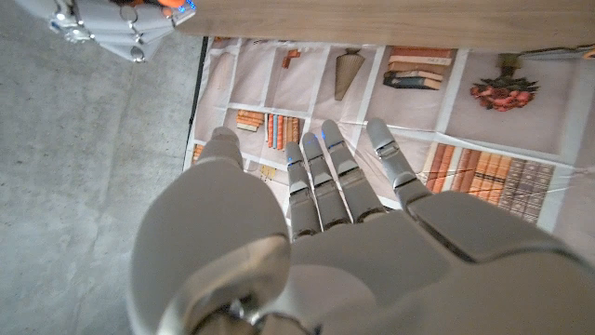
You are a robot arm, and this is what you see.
**Question:** Could you figure out which of point (229, 87) and point (343, 67) is farther away?
**Answer:** point (229, 87)

**Question:** What's the camera depth reading for point (196, 100) (centimeters)?
**Answer:** 88.6 cm

**Question:** Could you check which is nearer to the camera, point (297, 55) or point (198, 72)?
**Answer:** point (297, 55)

**Question:** depth of point (127, 52)
Use centimeters.
**Answer:** 21.8 cm

**Question:** I'm checking: point (138, 206) further than 170 cm from the camera?
**Answer:** no

**Question:** distance point (297, 55) and point (229, 87)
Use centimeters.
**Answer:** 30.2 cm

